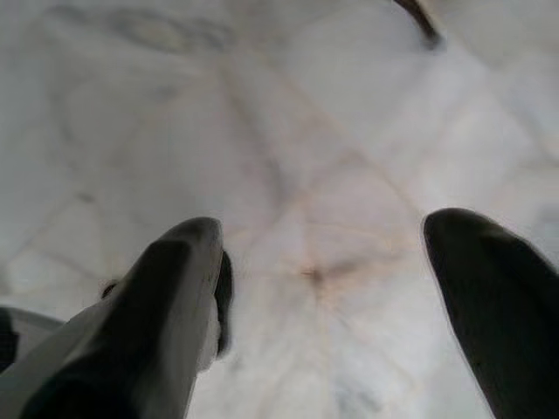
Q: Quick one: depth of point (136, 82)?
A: 0.852 meters
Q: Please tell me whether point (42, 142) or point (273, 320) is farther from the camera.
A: point (42, 142)
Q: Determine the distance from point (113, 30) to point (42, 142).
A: 0.331 meters
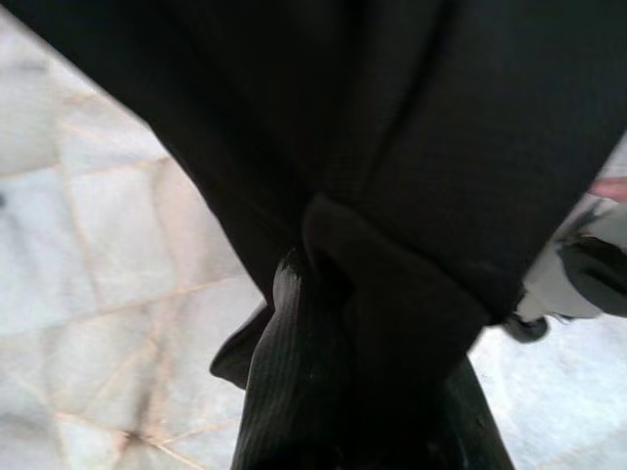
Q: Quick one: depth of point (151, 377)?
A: 0.691 meters
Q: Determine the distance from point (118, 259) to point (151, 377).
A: 0.216 meters
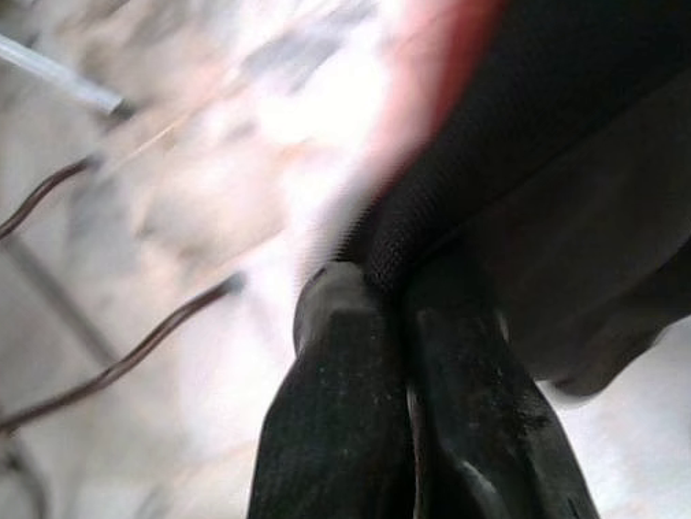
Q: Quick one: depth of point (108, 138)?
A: 1.106 meters
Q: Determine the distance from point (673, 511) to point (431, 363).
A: 0.650 meters
